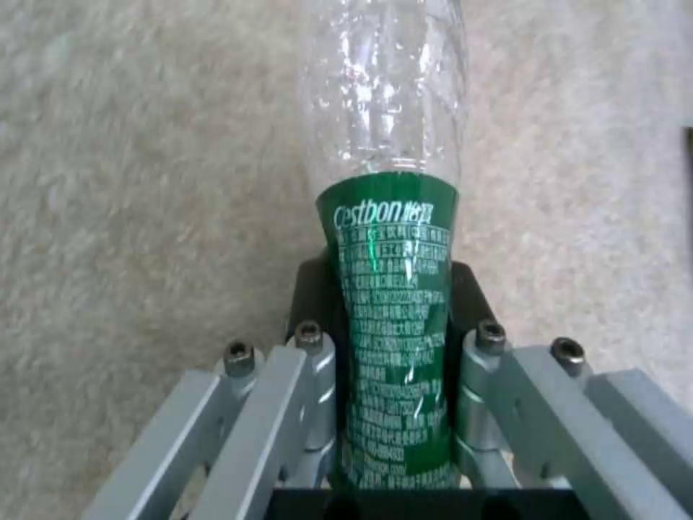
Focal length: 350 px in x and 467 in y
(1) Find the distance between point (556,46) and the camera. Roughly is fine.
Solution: Approximately 0.30 m.
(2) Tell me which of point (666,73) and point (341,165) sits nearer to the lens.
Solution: Point (341,165).
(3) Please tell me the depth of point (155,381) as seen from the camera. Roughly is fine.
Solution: Approximately 0.13 m.
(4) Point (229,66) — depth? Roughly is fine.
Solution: Approximately 0.15 m.
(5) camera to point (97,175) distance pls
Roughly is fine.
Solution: Approximately 0.13 m.
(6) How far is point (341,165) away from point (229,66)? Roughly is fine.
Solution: Approximately 0.09 m.
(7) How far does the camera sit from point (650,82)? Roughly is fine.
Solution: Approximately 0.40 m.
